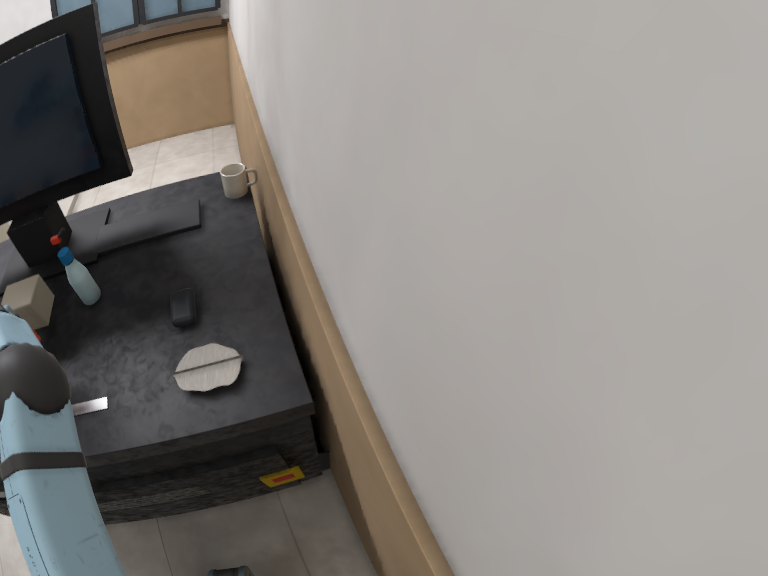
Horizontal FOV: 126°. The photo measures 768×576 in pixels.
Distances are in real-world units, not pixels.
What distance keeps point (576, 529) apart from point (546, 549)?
0.04 meters

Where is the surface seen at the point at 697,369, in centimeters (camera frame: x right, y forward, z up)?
(8.5, 6.6, -2.2)

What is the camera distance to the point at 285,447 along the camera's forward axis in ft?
2.74

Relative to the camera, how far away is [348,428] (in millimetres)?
513

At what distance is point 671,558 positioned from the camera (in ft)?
0.22

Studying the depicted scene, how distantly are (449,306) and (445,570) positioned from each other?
1.044 feet

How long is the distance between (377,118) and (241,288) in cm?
67.4

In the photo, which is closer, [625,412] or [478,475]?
[625,412]

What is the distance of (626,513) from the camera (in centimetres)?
9.0

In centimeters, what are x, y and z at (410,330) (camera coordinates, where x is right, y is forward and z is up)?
(1.9, 24.6, -3.0)

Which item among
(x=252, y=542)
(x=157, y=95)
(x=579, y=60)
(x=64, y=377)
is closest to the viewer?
(x=579, y=60)

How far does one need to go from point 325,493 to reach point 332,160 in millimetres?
1425

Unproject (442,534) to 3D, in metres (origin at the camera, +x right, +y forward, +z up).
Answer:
(0.060, 0.290, -0.251)

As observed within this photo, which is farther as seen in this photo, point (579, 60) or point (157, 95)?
point (157, 95)

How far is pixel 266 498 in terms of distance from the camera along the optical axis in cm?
124.9

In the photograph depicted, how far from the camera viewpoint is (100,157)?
2.204ft

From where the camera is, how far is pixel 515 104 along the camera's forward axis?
0.350 ft

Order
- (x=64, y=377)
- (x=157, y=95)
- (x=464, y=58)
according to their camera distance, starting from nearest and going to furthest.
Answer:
(x=464, y=58) → (x=64, y=377) → (x=157, y=95)

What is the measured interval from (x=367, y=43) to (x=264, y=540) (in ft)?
5.28

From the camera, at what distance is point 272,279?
2.668ft

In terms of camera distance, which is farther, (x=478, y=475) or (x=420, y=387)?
(x=420, y=387)

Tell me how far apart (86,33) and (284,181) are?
2.118 feet

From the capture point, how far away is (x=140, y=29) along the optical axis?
2066 mm
